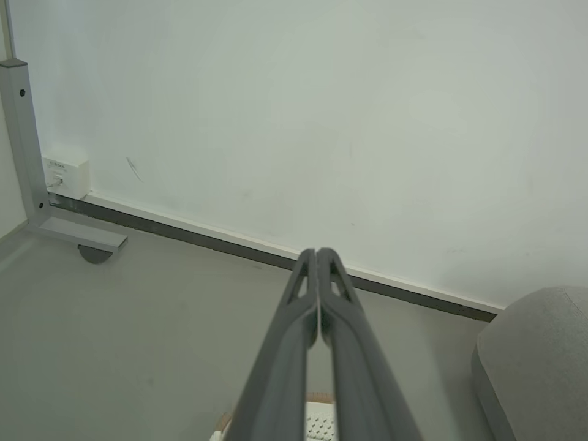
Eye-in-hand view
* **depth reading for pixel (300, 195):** 722mm
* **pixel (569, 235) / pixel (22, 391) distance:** 1178mm
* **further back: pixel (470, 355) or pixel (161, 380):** Pixel (470, 355)
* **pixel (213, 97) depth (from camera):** 626mm
